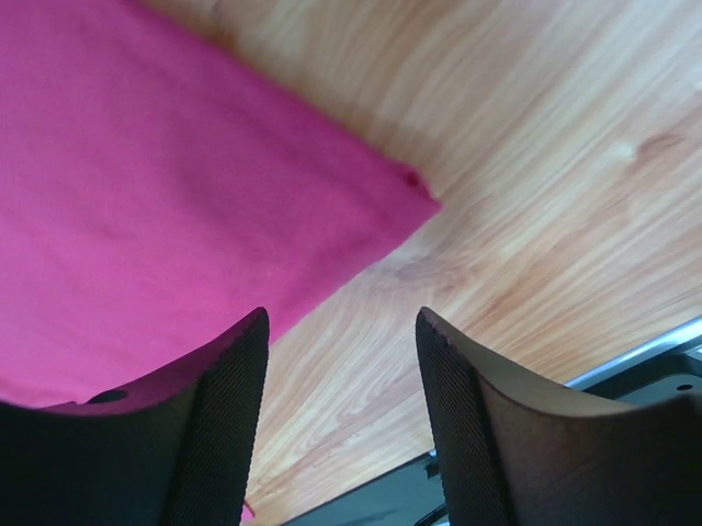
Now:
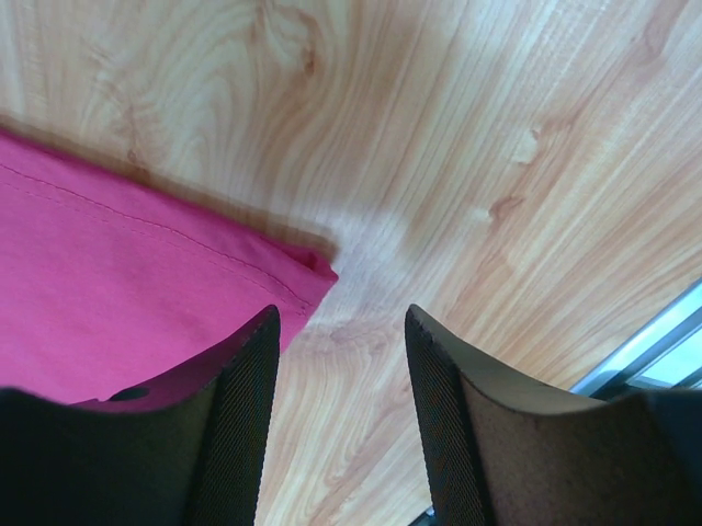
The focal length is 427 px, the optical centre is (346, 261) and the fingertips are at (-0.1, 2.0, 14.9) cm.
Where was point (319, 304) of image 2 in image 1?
[403, 235]
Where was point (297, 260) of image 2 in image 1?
[396, 179]
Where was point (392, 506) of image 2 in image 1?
[396, 445]
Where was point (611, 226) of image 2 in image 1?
out of view
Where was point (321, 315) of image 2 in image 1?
[396, 247]
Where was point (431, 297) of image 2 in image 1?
[525, 242]
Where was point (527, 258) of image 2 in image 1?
[651, 209]
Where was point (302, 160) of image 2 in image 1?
[436, 55]
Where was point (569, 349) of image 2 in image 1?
[645, 313]
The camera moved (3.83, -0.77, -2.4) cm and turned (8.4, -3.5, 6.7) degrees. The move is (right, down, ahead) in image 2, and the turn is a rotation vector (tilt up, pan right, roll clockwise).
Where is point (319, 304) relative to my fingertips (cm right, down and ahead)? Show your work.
In image 1: (403, 235)
Lens distortion: small
Without the rotation = (403, 235) rotated by (-8.4, 3.5, -6.7) degrees = (430, 290)
Disparity in x = 430 − 319 = 111 px
Pixels from centre = 430 − 346 = 84 px
Depth = (focal length × move right − pixels from centre × move ahead) ÷ disparity = (427 × 3.83 − 84 × (-2.4)) ÷ 111 = (1635.41 − (-201.6)) ÷ 111 = 1837.01 ÷ 111 = 16.5 cm
Right of the camera = (x − centre x) × depth ÷ focal length = (319 − 346) × 16.5 ÷ 427 = -1.0 cm
Down from the camera = (y − centre y) × depth ÷ focal length = (304 − 261) × 16.5 ÷ 427 = 1.7 cm
From the fingertips = (right, down, depth) − fingertips = (-1.0, 1.7, 16.5) − (-0.1, 2.0, 14.9) = (-0.9, -0.3, 1.6) cm
Would closing now pinch that exact spot? maybe
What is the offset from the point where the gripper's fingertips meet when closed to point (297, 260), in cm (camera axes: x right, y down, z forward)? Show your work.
In image 1: (396, 179)
Lens distortion: small
Without the rotation = (396, 179) rotated by (-8.4, 3.5, -6.7) degrees = (415, 235)
Disparity in x = 415 − 297 = 118 px
Pixels from centre = 415 − 346 = 69 px
Depth = (focal length × move right − pixels from centre × move ahead) ÷ disparity = (427 × 3.83 − 69 × (-2.4)) ÷ 118 = (1635.41 − (-165.6)) ÷ 118 = 1801.01 ÷ 118 = 15.3 cm
Right of the camera = (x − centre x) × depth ÷ focal length = (297 − 346) × 15.3 ÷ 427 = -1.8 cm
Down from the camera = (y − centre y) × depth ÷ focal length = (260 − 261) × 15.3 ÷ 427 = 0.0 cm
From the fingertips = (right, down, depth) − fingertips = (-1.8, 0.0, 15.3) − (-0.1, 2.0, 14.9) = (-1.7, -2.0, 0.4) cm
Would closing now pinch that exact spot? no
